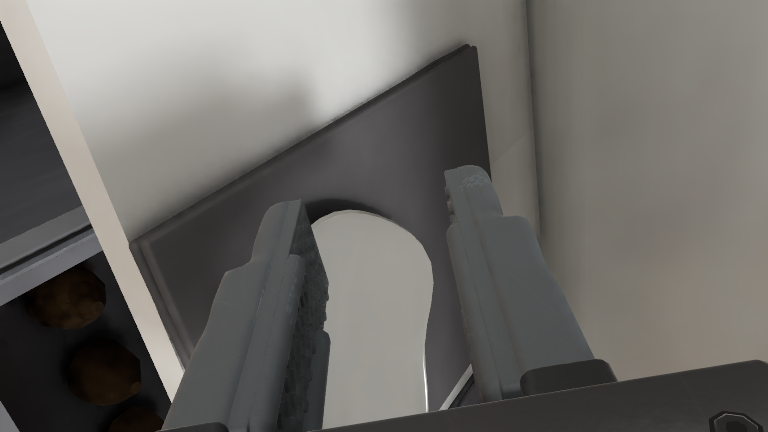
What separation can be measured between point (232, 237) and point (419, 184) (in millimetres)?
125

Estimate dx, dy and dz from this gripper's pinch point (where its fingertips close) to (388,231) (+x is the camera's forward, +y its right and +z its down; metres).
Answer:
(0.101, 0.002, 0.003)

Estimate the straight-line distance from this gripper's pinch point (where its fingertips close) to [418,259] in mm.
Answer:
122

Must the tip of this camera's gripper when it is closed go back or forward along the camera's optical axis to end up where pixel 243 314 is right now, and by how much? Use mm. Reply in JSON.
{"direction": "back", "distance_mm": 46}

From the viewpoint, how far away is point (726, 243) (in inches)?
15.96

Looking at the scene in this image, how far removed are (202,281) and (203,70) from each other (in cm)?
7.1

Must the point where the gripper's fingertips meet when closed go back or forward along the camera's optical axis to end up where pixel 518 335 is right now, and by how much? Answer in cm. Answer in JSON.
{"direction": "back", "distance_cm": 6.7}

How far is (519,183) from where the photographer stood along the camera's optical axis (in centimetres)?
43.5

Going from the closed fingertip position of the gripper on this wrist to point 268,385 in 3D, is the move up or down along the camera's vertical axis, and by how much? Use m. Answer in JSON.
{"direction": "down", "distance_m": 0.024}

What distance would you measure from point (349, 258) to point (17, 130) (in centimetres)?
24.6

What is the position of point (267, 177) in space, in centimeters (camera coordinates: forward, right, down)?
(20.9, -4.3, -1.4)

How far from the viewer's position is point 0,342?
1.463 feet

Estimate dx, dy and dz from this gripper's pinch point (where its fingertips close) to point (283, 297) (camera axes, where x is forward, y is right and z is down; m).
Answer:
(-0.042, -0.020, 0.012)

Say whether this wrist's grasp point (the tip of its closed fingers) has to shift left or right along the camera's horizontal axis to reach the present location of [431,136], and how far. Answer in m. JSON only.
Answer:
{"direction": "right", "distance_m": 0.025}

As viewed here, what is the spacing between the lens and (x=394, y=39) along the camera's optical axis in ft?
0.92

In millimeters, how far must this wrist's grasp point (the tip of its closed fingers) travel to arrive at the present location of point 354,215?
81

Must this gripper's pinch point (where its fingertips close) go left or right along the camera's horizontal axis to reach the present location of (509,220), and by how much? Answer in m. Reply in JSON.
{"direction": "right", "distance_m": 0.026}

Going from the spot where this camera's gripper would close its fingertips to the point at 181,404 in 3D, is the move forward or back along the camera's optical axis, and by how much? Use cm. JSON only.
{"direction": "back", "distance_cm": 6.4}

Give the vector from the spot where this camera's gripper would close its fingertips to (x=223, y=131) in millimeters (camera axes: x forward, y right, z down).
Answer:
(48, -57, -34)

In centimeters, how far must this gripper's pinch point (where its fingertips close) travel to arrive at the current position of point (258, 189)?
7.1
